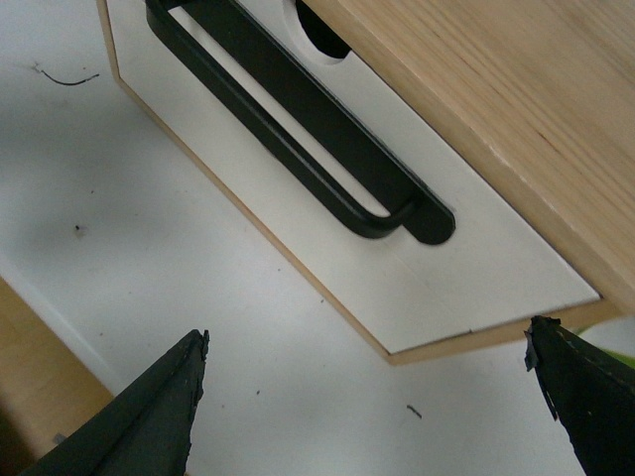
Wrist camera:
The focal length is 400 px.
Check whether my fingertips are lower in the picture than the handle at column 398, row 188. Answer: yes
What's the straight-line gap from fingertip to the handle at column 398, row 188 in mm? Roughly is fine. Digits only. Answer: 106
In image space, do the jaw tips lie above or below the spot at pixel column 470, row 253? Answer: below
